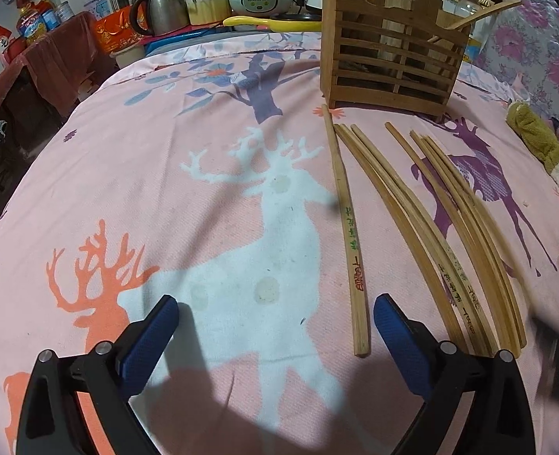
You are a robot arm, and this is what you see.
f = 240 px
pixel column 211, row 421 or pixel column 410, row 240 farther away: Pixel column 410, row 240.
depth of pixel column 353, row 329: 10.5 centimetres.
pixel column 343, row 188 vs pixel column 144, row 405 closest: Pixel column 144, row 405.
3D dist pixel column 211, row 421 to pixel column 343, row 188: 15.2 centimetres.
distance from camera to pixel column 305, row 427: 7.9 centimetres.
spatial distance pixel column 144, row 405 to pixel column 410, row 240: 17.3 centimetres.
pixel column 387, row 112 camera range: 21.1 centimetres.
